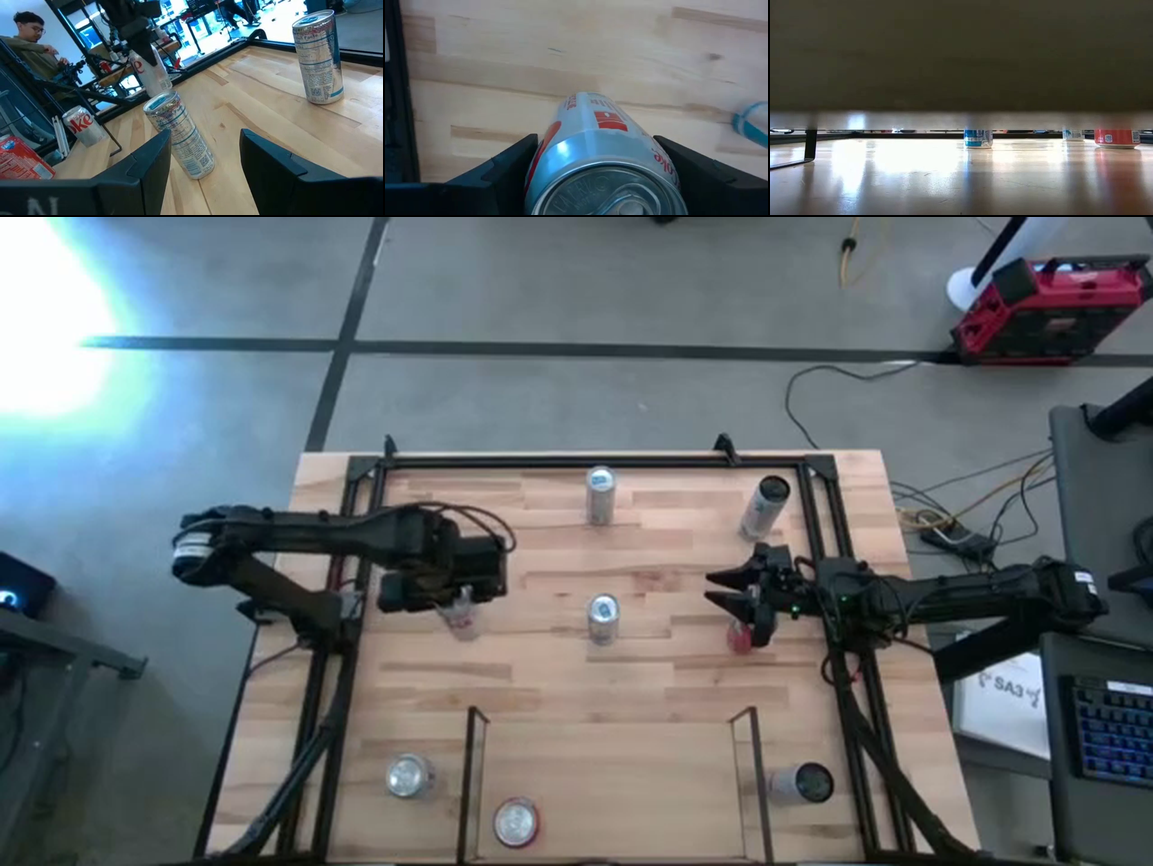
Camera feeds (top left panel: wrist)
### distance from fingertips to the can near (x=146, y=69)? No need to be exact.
That's about 36 cm.

